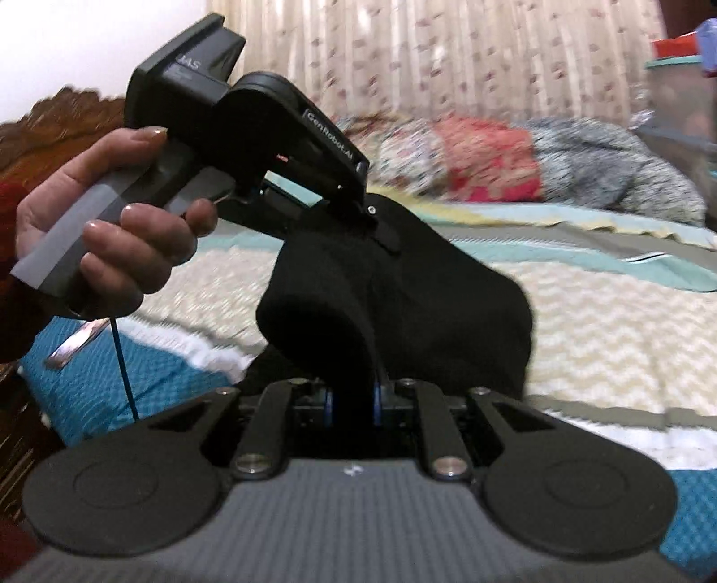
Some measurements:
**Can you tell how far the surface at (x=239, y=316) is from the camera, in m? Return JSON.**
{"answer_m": 0.434}

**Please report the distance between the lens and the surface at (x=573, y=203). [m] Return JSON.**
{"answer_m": 0.644}

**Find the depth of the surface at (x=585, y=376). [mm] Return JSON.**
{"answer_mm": 249}

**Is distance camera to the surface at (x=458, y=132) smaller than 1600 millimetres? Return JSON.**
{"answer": true}

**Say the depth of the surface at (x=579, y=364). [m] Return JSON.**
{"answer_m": 0.263}

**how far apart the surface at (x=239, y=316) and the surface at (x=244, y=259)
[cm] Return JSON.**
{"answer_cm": 22.6}

